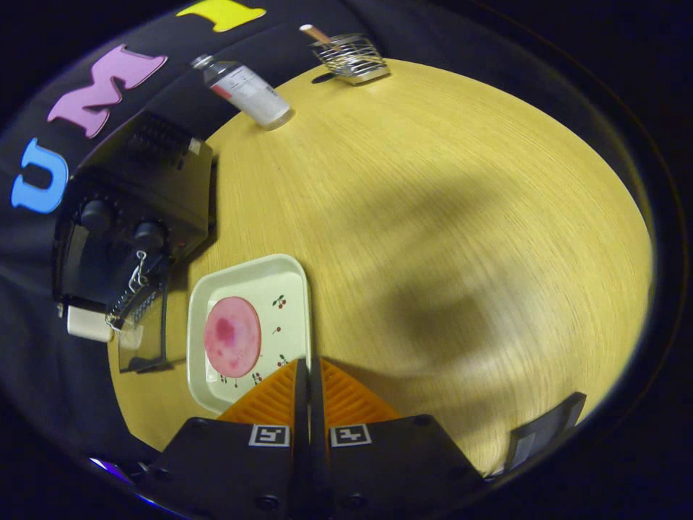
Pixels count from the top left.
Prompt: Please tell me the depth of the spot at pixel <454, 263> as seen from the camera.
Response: 14 centimetres

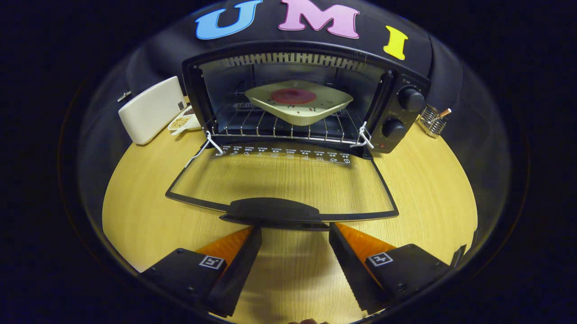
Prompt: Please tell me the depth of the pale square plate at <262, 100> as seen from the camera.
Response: 19 centimetres

